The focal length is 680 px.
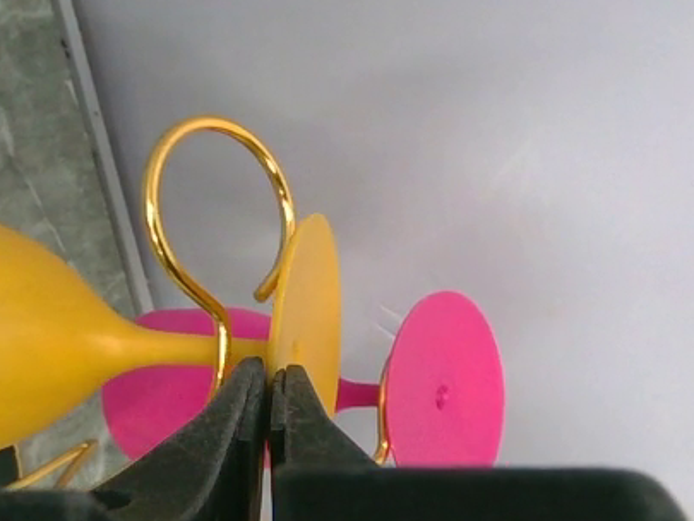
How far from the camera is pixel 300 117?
0.415m

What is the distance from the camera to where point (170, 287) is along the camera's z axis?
52.9 cm

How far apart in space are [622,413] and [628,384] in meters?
0.016

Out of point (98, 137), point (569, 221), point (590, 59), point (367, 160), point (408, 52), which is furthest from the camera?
point (98, 137)

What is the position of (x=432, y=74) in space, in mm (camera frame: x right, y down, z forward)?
(43, -96, 356)

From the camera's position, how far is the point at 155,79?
1.603 feet

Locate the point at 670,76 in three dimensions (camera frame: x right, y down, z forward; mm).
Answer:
(134, -76, 292)

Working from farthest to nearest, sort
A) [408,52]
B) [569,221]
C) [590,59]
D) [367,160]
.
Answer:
[367,160], [408,52], [569,221], [590,59]

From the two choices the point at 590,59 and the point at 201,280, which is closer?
the point at 590,59

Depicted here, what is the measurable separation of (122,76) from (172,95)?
60 millimetres

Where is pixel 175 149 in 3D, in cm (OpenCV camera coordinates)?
(-12.6, -8.1, 49.1)

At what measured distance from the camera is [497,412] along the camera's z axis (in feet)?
0.849

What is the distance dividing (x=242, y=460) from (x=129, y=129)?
0.474 m

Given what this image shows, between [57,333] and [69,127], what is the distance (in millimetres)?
332

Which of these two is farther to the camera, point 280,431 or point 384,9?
point 384,9

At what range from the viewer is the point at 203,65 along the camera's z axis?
45.6cm

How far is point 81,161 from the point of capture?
468mm

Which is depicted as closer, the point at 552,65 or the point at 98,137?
the point at 552,65

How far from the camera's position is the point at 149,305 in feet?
1.679

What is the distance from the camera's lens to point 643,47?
0.296m

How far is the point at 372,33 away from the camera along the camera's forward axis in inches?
14.67

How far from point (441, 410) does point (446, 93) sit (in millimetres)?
185

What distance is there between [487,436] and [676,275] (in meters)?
0.124
